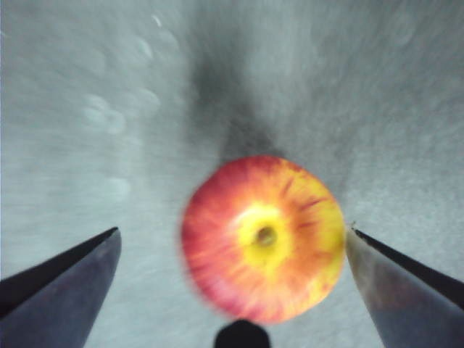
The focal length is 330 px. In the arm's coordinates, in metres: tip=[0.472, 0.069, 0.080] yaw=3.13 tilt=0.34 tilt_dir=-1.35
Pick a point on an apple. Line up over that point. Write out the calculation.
Apple: pixel (264, 238)
Spot straight below the gripper: (237, 236)
Gap right in the image ≈ 0.011 m
Gap up in the image ≈ 0.000 m
Image right, in the arm's axes = (cos(yaw), sin(yaw)) = (cos(3.13), sin(3.13)) = (-1.000, 0.012)
Image up, in the arm's axes = (-sin(yaw), cos(yaw)) = (-0.012, -1.000)
Move = gap right · image right + gap up · image up = 0.011 · (-1.000, 0.012) + 0.000 · (-0.012, -1.000) = (-0.011, 0.000) m
Goal = tip + move = (0.472, 0.069) + (-0.011, 0.000) = (0.461, 0.069) m
Length of the move = √((-0.011)² + 0.000²) = 0.011 m
Lined up before the move (within 0.02 m)? 0.011 < 0.02, so yes
